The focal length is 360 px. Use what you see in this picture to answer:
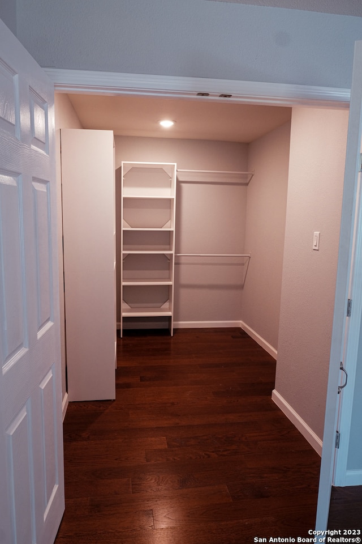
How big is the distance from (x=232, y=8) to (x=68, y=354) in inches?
94.3

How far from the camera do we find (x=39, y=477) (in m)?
1.35

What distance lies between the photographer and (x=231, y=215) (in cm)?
470

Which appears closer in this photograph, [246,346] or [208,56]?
[208,56]

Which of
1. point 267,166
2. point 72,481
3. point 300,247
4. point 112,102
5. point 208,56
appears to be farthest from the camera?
point 267,166

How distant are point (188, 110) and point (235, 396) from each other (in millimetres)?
2488

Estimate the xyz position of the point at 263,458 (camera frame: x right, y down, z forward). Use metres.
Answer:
(0.50, 1.14, 2.19)

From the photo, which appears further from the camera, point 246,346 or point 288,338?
point 246,346

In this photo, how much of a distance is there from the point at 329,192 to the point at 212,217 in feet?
8.43

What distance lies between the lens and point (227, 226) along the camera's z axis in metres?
4.71

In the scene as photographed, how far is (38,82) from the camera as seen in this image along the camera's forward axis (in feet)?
4.30

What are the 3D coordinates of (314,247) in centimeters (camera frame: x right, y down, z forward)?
(86, -16, 232)

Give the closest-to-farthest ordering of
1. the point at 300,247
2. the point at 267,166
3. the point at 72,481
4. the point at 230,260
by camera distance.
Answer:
the point at 72,481
the point at 300,247
the point at 267,166
the point at 230,260

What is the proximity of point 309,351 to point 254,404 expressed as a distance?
0.74 metres

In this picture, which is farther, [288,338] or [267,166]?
[267,166]

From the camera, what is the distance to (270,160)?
392 centimetres

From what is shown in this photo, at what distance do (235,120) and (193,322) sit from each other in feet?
8.34

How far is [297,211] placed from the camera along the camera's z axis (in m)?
2.55

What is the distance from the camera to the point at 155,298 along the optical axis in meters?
4.67

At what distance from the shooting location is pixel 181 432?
245 cm

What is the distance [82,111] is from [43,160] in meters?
2.22

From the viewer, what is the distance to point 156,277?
183 inches

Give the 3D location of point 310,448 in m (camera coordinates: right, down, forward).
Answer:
(0.83, 1.13, 2.30)
